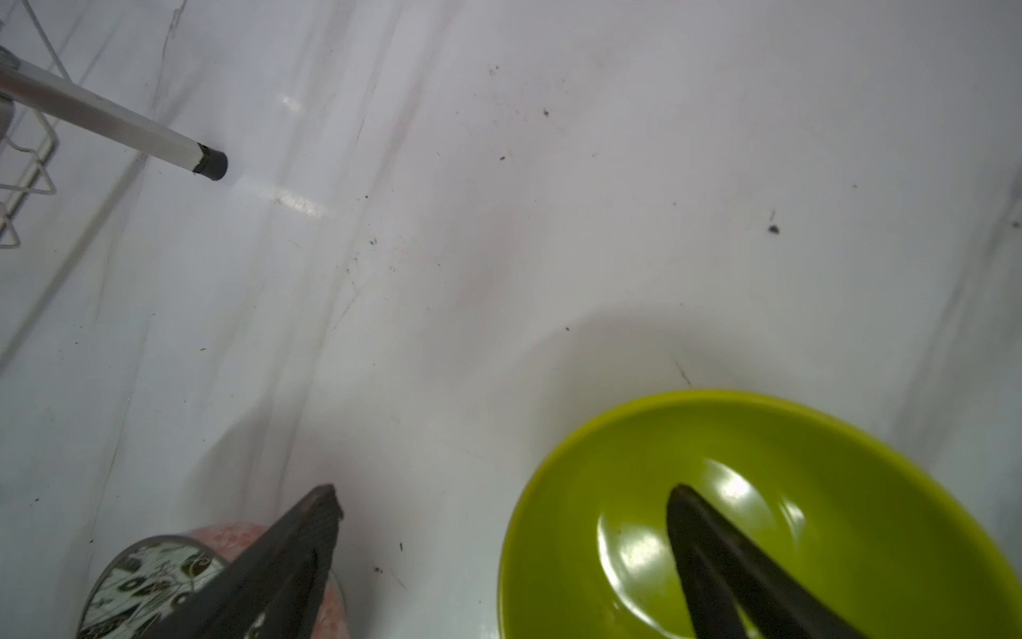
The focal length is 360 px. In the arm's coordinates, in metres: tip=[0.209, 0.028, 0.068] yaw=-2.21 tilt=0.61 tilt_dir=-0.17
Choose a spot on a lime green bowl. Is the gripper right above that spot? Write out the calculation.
Lime green bowl: pixel (775, 498)
Going straight down, the gripper lands at: (534, 442)
Error right in the image ≈ 0.084 m
Error up in the image ≈ -0.011 m
Image right, in the arm's axes = (cos(yaw), sin(yaw)) = (cos(-2.21), sin(-2.21)) = (-0.597, -0.803)
Image up, in the arm's axes = (-sin(yaw), cos(yaw)) = (0.803, -0.597)
Move = error right * image right + error up * image up = 0.084 * (-0.597, -0.803) + (-0.011) * (0.803, -0.597) = (-0.059, -0.061) m
Goal = tip + move = (0.209, 0.028) + (-0.059, -0.061) = (0.150, -0.033) m
Distance to move = sqrt((-0.059)^2 + (-0.061)^2) = 0.085 m
Lined up (within 0.02 m)? 0.085 >= 0.02, so no
